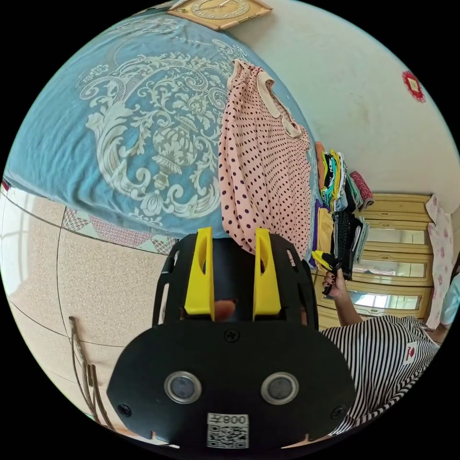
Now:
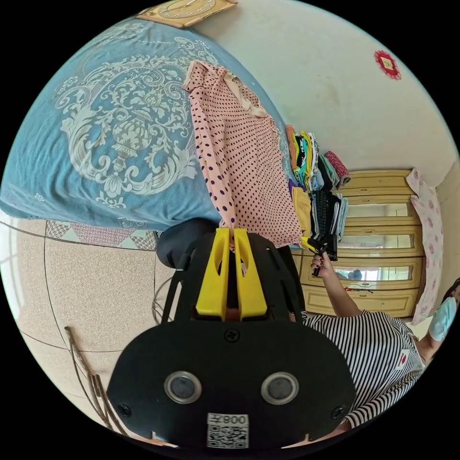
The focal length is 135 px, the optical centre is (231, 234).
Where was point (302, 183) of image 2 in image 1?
[327, 204]
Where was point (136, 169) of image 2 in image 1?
[180, 189]
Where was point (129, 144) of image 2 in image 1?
[173, 158]
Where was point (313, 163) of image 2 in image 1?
[341, 185]
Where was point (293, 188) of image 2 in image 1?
[319, 209]
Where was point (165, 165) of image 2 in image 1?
[211, 186]
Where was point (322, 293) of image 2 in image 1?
[331, 316]
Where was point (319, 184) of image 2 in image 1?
[343, 205]
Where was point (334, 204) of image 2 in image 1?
[355, 227]
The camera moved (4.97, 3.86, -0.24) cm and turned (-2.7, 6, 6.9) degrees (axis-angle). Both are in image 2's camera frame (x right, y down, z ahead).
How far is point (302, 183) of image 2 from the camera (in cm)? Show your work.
In image 1: (327, 204)
Lens distortion: too large to triangulate
Estimated depth ~ 85.7 cm
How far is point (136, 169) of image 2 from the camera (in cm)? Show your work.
In image 1: (180, 189)
Lens distortion: too large to triangulate
Estimated depth ~ 15.8 cm
